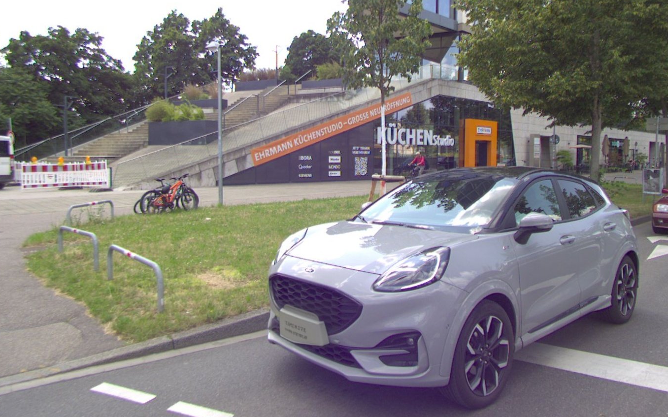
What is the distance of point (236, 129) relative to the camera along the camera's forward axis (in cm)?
2612

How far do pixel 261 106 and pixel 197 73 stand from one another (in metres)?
20.7

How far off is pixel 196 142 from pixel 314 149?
597 cm

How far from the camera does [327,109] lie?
27720 millimetres

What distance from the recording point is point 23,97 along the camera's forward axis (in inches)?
1481

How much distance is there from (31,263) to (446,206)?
18.7ft

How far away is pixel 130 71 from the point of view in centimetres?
4943

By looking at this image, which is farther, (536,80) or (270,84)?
(270,84)

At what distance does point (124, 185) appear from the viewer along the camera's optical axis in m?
19.9

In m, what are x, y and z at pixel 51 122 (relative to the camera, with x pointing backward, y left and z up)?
(-40.37, 23.99, 7.04)

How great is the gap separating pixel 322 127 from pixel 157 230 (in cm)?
1710

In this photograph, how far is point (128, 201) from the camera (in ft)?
51.1

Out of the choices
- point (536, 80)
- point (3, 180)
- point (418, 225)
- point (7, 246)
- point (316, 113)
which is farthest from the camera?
point (316, 113)

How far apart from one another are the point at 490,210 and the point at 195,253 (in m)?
4.78

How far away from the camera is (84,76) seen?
45974mm

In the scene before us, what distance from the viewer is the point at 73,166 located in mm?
19768

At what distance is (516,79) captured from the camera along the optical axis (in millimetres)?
14949

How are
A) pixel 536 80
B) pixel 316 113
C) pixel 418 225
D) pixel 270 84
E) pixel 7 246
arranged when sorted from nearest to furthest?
pixel 418 225, pixel 7 246, pixel 536 80, pixel 316 113, pixel 270 84

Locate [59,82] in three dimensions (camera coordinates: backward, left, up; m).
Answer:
(-40.37, 23.40, 10.34)

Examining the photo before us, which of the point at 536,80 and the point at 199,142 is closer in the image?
the point at 536,80

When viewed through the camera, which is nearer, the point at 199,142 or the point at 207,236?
the point at 207,236

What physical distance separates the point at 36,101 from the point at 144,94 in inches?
432

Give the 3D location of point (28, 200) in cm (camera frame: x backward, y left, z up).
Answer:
(-1542, 980, 25)
